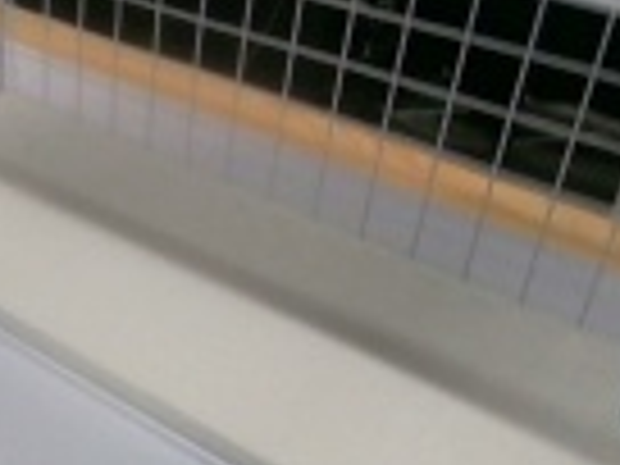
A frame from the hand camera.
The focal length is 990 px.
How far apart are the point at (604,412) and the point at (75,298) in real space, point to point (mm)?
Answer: Somewhere around 208 mm.
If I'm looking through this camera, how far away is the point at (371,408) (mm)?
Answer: Roughly 371 mm from the viewpoint.
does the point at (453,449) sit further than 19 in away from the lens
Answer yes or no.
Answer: No.
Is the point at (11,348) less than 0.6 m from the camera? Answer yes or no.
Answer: Yes.
